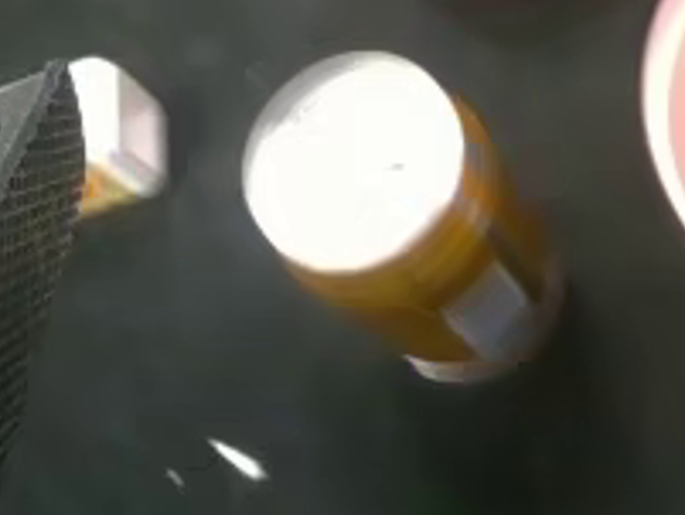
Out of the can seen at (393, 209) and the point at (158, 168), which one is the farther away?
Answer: the point at (158, 168)
